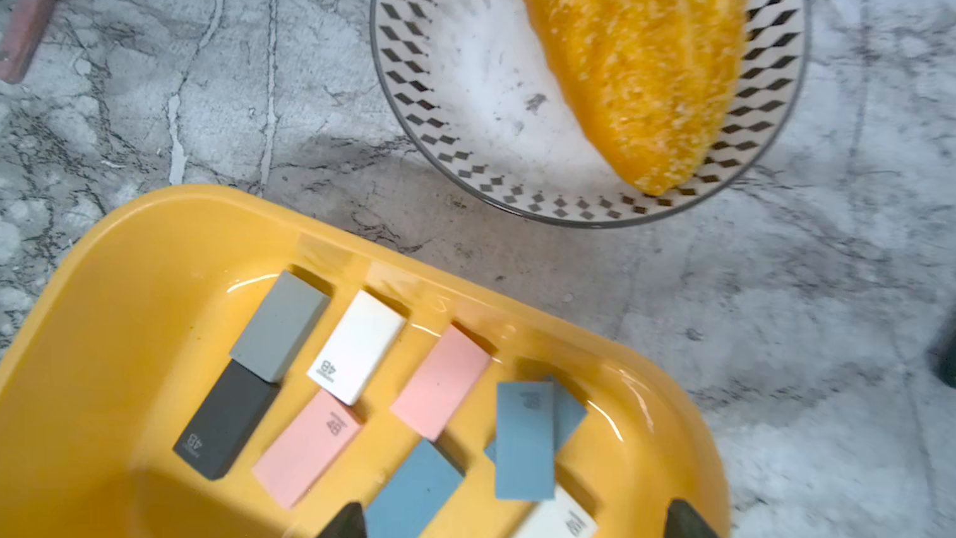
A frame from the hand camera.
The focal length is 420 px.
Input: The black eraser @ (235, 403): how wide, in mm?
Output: 27mm
